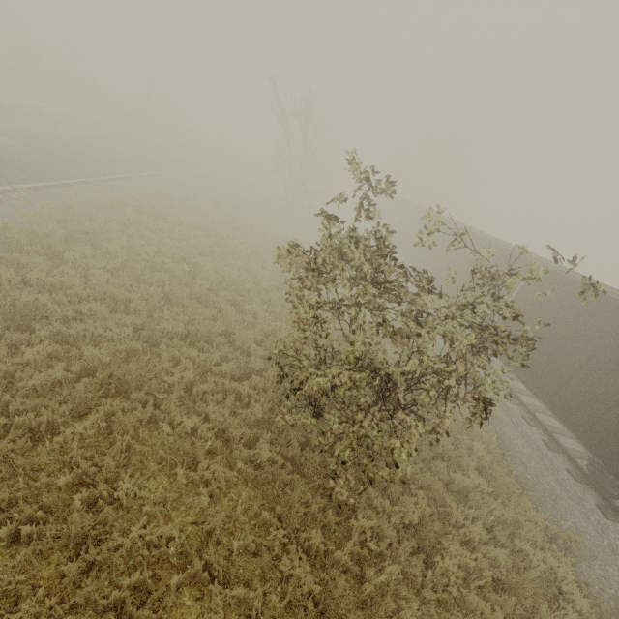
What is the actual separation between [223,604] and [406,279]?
5585mm

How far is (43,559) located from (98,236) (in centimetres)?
1000

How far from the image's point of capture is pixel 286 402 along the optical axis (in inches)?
228

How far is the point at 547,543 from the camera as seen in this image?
7.25 meters

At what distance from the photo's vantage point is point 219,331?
912cm

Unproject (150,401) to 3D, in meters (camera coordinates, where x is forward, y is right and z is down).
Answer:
(6.20, -3.19, 1.85)

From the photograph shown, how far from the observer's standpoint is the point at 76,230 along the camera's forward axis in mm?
10805

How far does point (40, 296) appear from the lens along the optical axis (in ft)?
23.9

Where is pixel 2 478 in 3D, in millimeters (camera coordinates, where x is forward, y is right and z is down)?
(4547, -4511, 2479)

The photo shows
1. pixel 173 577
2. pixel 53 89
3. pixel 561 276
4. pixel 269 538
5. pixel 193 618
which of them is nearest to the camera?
pixel 193 618

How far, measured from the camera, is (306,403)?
7566 millimetres

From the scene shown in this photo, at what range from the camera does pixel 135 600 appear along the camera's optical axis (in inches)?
148

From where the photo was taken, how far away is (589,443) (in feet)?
27.5

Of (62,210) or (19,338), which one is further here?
(62,210)

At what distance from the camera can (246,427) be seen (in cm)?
675

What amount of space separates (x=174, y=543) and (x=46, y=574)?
1.48 metres

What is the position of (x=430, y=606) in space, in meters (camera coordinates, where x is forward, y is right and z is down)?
(5.16, 2.02, 4.95)

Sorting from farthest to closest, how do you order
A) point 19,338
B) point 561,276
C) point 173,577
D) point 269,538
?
point 561,276, point 19,338, point 269,538, point 173,577

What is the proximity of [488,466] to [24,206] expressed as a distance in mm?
17655

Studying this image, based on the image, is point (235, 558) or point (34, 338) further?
point (34, 338)
